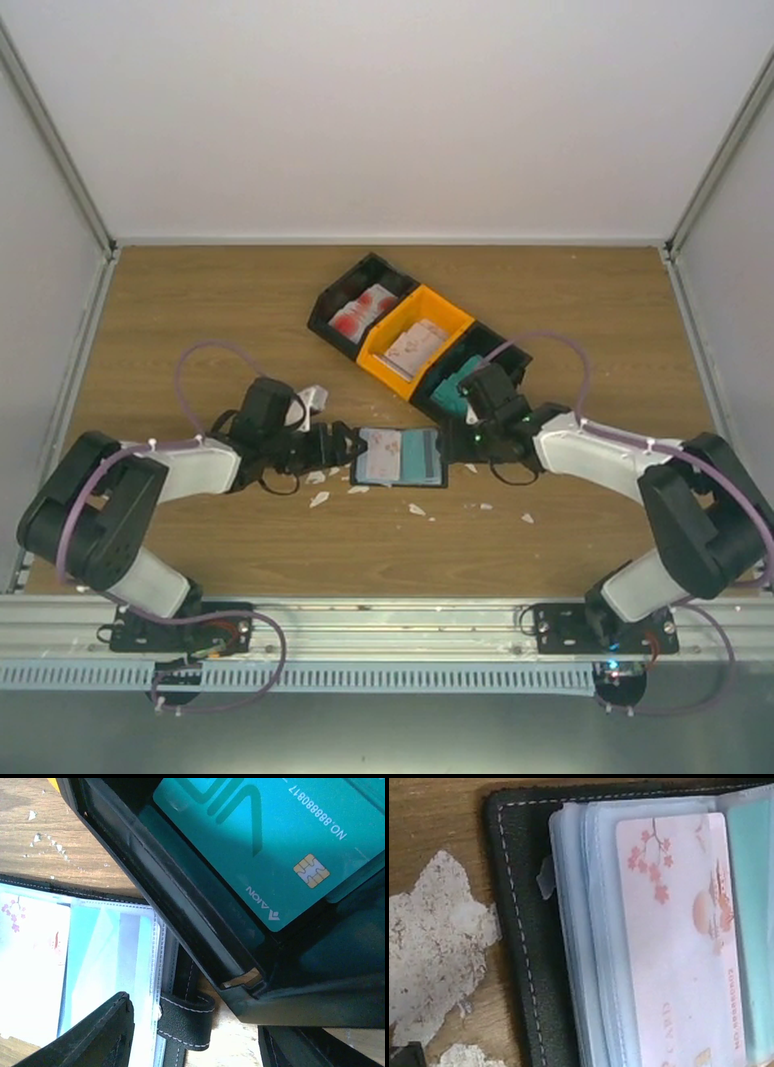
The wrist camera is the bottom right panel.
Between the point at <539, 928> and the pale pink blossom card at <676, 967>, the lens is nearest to the point at <539, 928>.
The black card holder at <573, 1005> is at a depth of 0.122 m.
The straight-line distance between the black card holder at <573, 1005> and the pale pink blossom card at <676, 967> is 0.033 m.
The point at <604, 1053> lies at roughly 0.120 m from the camera.
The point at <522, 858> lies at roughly 0.112 m from the camera.
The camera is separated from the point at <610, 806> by 0.117 m.
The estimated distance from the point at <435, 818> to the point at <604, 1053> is 0.065 m.
